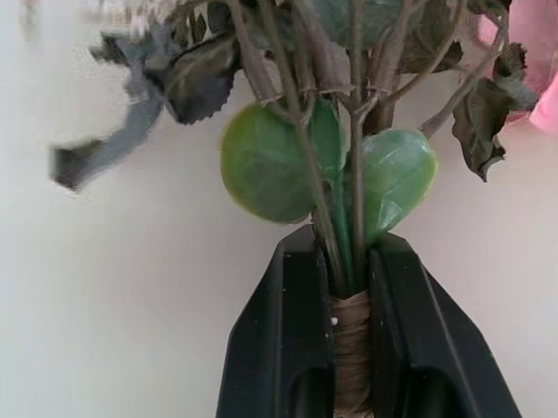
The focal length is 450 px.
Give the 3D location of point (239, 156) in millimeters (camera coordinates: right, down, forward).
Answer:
(-8, -10, 87)

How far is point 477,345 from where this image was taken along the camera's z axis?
0.065 m

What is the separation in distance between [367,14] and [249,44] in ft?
0.072

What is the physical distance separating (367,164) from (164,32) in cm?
4.6

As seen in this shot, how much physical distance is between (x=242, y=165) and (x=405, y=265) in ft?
0.116

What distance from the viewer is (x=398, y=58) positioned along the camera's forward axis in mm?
83

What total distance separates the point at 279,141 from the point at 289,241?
19mm

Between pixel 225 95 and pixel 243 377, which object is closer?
pixel 243 377

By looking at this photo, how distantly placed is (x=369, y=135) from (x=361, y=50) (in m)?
0.016

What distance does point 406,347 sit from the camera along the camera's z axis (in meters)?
0.063

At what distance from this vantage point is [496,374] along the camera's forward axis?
0.062m

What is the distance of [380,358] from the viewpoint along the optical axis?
0.071m

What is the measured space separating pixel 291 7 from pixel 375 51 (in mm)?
17

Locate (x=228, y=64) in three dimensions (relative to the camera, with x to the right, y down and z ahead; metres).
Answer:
(-0.010, -0.028, 0.087)

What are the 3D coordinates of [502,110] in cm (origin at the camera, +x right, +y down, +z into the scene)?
(5.2, -2.3, 10.2)

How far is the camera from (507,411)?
5.9 centimetres

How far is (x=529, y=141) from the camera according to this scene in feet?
0.471

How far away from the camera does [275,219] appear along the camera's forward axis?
88 mm

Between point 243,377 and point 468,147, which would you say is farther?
point 468,147

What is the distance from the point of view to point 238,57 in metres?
0.087

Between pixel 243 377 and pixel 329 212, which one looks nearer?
pixel 243 377
